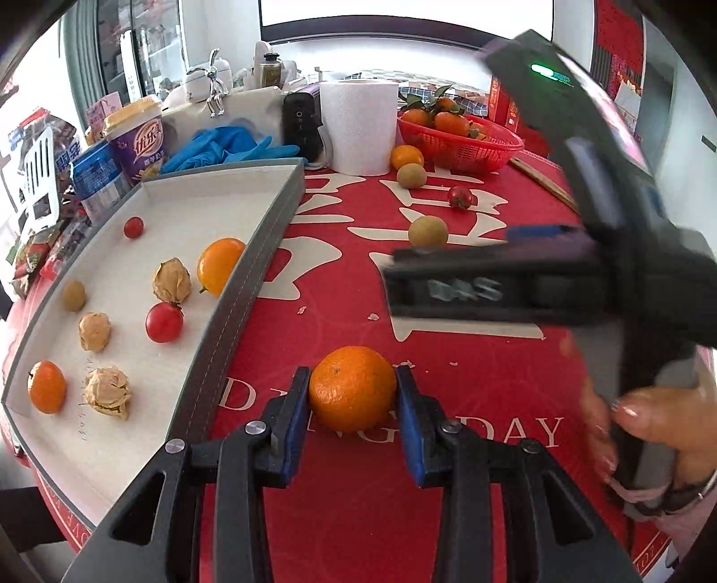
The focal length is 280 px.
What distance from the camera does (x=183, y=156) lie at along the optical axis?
234mm

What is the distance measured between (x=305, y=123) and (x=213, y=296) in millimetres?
210

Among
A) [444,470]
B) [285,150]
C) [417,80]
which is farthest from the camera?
[417,80]

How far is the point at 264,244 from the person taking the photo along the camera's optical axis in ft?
0.523

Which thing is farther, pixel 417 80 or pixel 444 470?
pixel 417 80

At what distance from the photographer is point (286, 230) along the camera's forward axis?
0.203m

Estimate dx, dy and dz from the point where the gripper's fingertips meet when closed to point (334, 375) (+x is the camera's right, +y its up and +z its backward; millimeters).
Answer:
(-6, 9, 30)

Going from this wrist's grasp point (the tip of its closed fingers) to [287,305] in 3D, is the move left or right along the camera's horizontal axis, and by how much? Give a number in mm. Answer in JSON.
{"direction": "left", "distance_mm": 38}

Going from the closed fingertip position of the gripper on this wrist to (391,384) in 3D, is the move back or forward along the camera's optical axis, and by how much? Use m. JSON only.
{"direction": "back", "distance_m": 0.027}

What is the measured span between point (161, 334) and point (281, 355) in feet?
0.237

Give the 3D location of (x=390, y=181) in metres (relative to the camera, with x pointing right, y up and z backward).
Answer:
(0.038, 0.123, -0.252)

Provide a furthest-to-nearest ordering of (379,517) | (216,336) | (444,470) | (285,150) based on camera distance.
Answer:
1. (285,150)
2. (216,336)
3. (379,517)
4. (444,470)

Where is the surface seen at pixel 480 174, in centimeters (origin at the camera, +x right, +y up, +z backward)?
(15.3, 15.7, -27.6)

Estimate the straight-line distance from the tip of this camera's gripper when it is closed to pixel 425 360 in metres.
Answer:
0.039

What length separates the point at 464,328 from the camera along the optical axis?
145 millimetres

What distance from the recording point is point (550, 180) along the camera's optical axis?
0.899 feet

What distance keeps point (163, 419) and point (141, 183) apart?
0.274m

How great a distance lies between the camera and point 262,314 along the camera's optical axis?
154 millimetres

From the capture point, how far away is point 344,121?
0.218 meters

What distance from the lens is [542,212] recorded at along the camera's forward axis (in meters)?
0.230

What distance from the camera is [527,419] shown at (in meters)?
0.110

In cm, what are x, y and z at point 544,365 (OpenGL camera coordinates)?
(11.1, -3.4, -12.8)

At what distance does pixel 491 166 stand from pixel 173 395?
1.160 feet

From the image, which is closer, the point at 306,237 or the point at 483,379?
the point at 483,379

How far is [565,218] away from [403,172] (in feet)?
0.641

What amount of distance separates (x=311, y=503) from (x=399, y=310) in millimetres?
88

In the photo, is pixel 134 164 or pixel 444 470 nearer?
pixel 444 470
